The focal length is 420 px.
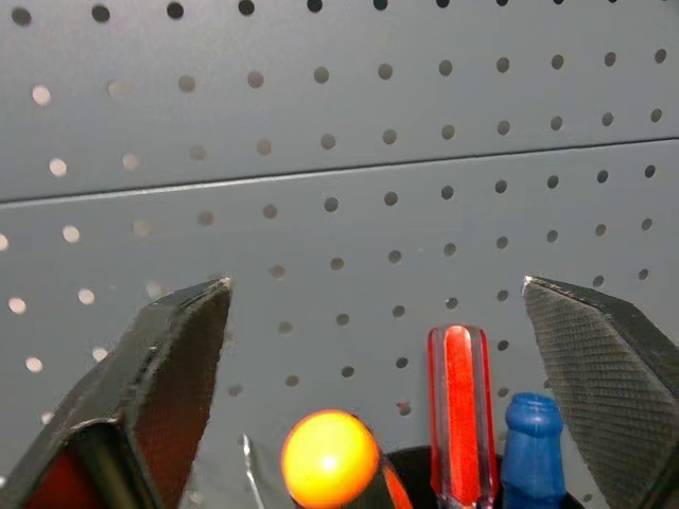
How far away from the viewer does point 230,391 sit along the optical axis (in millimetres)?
203

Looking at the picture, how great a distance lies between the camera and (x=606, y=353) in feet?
0.239

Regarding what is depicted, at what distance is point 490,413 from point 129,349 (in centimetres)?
13.6

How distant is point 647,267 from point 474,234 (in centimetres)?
10.4

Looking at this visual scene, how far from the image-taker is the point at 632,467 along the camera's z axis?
0.066 metres

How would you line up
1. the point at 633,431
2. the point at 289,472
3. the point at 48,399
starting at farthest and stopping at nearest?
the point at 48,399 → the point at 289,472 → the point at 633,431

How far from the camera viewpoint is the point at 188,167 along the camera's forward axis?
0.179 metres

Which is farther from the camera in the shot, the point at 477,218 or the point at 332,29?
the point at 477,218

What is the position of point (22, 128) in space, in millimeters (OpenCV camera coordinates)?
(-127, -52, 166)

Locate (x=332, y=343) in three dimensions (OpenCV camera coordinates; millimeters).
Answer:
(-3, 42, 206)

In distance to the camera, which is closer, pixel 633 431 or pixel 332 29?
pixel 633 431

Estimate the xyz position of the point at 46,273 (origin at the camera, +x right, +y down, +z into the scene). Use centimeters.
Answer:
(-12.8, 0.7, 18.0)

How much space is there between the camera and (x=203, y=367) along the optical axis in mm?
83

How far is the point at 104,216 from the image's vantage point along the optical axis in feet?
0.586

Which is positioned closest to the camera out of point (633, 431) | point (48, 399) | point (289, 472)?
point (633, 431)

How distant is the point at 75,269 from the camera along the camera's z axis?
0.182 metres

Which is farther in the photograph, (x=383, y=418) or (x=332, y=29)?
(x=383, y=418)

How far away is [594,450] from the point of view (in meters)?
0.077

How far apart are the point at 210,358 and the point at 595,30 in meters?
0.220

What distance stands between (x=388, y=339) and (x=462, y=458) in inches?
2.73

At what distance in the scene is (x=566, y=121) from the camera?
0.653 feet

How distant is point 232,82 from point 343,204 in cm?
7.0

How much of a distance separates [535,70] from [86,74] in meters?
0.194
